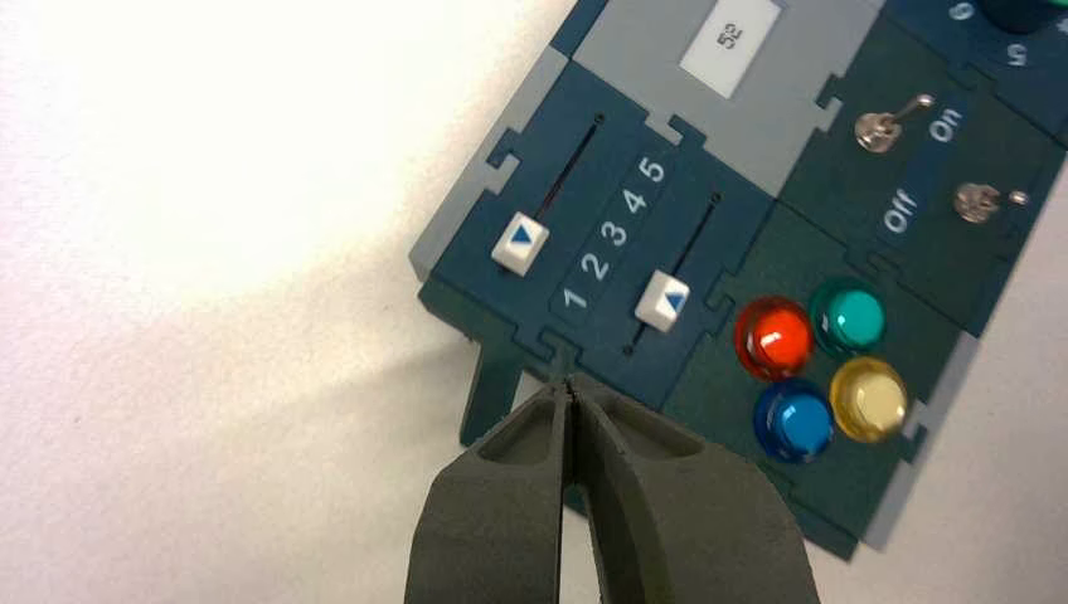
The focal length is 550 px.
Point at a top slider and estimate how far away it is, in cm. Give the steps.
Pixel: (519, 243)
Edges: (506, 267), (534, 220)
Size in the image = sqrt((534 - 506)**2 + (267 - 220)**2) = 55 px
Real size ~ 1.9 cm
Depth = focal length * real size / size in the image = 550 * 1.9 / 55 = 19.0 cm
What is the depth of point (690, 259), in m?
0.214
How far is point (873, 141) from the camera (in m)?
0.228
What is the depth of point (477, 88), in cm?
29.5
